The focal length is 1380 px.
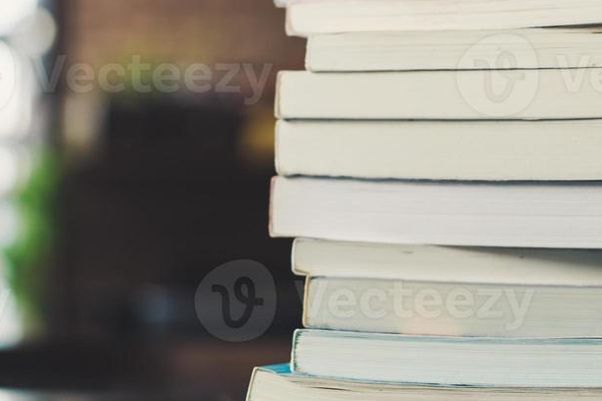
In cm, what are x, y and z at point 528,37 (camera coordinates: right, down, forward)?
(13, -9, 75)

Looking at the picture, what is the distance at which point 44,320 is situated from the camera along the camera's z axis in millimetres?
5752

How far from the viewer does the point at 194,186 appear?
5.72 meters

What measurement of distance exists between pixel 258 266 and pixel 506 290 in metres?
5.13

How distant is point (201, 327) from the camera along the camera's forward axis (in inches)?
203

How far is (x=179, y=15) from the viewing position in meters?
6.17

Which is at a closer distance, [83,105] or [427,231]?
[427,231]

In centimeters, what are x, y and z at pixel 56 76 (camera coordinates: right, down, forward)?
(-109, -56, 615)

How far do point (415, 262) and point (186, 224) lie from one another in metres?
4.99

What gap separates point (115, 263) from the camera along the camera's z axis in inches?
226

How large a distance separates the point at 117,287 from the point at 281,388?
5031mm

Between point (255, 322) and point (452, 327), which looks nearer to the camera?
point (452, 327)

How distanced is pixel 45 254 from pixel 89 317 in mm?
319

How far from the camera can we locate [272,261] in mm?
5926

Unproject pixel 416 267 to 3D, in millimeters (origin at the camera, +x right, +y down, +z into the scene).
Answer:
(65, 37, 779)

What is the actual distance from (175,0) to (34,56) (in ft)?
2.23

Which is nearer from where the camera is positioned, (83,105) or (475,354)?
(475,354)

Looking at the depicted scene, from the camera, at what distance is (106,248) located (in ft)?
18.8

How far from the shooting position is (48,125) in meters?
6.18

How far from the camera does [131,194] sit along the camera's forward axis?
225 inches

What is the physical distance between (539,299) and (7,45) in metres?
5.57
